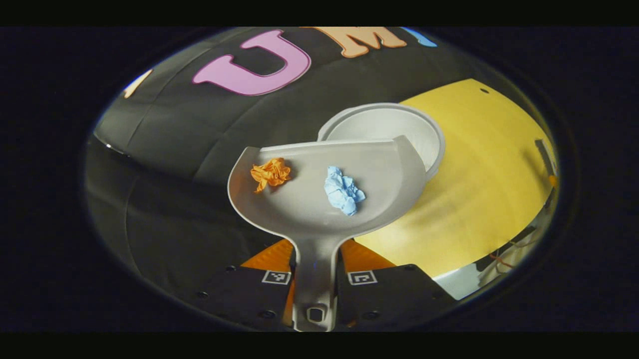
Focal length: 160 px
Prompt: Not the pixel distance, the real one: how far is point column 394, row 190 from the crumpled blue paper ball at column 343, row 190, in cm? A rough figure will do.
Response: 6 cm or so.

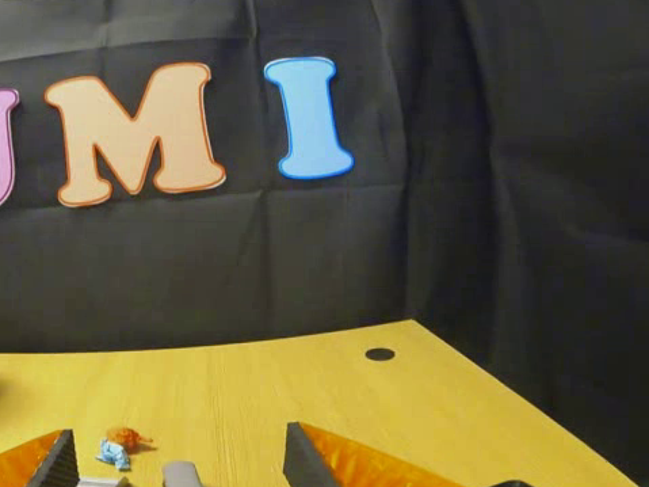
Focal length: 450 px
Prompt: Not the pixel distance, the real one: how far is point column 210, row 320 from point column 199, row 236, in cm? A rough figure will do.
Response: 22 cm or so.

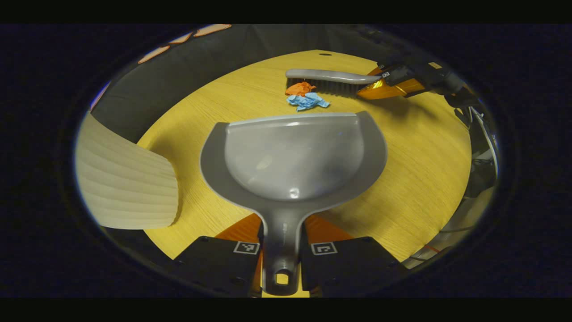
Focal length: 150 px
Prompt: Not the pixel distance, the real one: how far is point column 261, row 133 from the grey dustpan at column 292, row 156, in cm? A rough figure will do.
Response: 6 cm or so.

